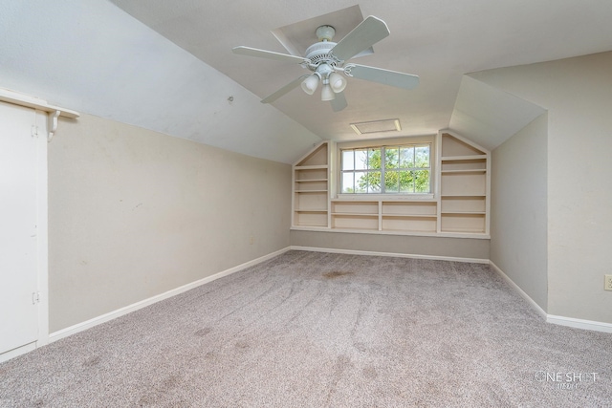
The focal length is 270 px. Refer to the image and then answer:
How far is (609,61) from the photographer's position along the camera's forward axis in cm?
209

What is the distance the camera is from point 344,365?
1.69 m

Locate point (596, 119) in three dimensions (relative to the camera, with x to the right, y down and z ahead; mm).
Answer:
(2314, -671, 2127)

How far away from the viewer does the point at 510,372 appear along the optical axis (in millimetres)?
1617

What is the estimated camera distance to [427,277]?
359cm

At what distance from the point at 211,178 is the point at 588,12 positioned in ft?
11.8

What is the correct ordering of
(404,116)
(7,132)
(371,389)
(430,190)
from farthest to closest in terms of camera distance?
(430,190) > (404,116) > (7,132) > (371,389)

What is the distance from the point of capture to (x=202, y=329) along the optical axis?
2.17 meters

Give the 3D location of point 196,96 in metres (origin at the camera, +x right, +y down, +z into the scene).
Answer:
(-1.08, -1.07, 2.64)

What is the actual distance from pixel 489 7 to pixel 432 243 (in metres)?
3.77

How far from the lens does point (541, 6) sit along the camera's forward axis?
1.59 metres

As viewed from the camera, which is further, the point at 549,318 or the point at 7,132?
the point at 549,318

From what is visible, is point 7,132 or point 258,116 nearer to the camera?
point 7,132

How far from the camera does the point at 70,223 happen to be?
6.80ft

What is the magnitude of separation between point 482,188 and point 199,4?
4791 millimetres

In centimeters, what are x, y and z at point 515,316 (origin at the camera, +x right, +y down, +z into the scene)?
(188, 101, 239)

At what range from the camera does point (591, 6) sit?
5.19ft

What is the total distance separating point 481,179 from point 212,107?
4.40 metres

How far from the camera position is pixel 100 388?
1487 mm

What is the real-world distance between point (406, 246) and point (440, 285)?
1.59 metres

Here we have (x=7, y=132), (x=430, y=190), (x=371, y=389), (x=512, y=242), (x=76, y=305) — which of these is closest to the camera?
(x=371, y=389)

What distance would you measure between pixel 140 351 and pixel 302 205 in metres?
4.21

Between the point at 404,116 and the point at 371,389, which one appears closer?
the point at 371,389
